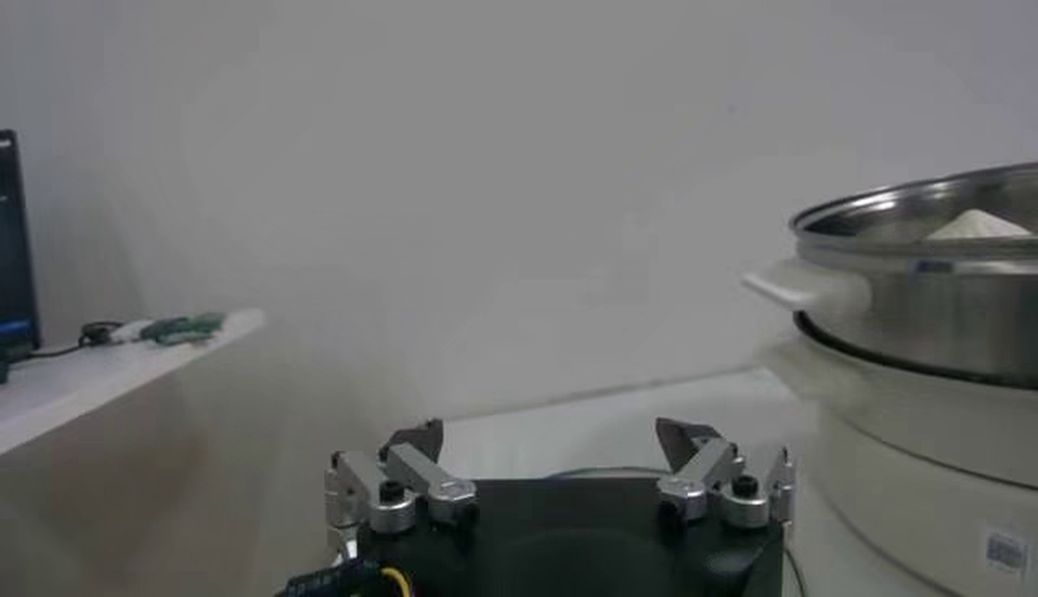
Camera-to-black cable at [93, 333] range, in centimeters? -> 56.3
